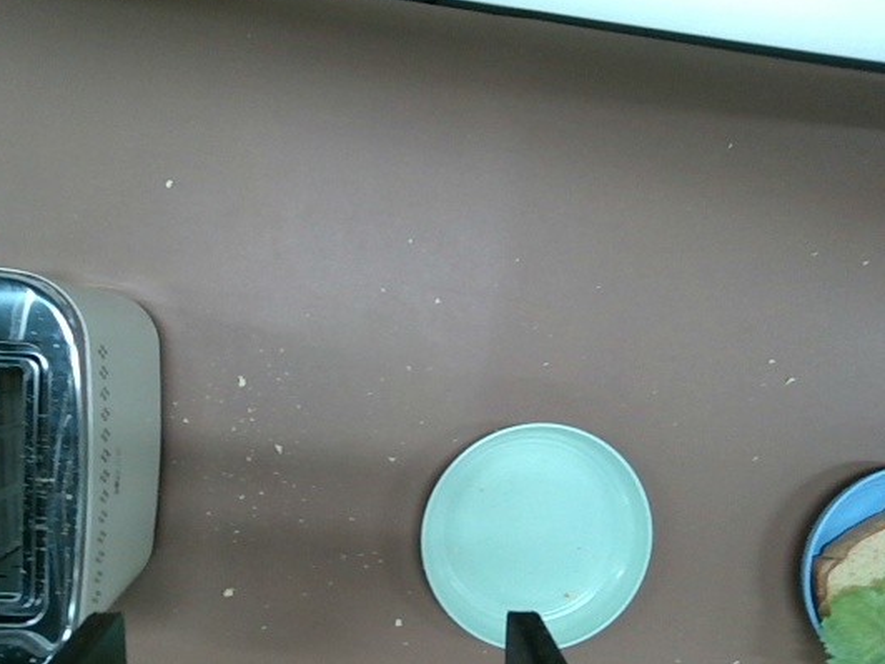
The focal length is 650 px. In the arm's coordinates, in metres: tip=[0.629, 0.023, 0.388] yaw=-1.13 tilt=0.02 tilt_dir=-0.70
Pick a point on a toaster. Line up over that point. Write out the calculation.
Toaster: at (118, 441)
Spot straight below the gripper: (338, 417)
Offset right in the picture ≈ -0.145 m
Offset up in the picture ≈ 0.003 m
Picture right, in the arm's axes = (cos(yaw), sin(yaw)) = (cos(-1.13), sin(-1.13)) = (0.427, -0.904)
Picture up, in the arm's axes = (-sin(yaw), cos(yaw)) = (0.904, 0.427)
Move = offset right * picture right + offset up * picture up = -0.145 * (0.427, -0.904) + 0.003 * (0.904, 0.427) = (-0.059, 0.132) m
Goal = tip + move = (0.629, 0.023) + (-0.059, 0.132) = (0.570, 0.155) m
Distance to move = sqrt((-0.059)^2 + 0.132^2) = 0.145 m
Lined up already (within 0.02 m)? 0.145 >= 0.02, so no
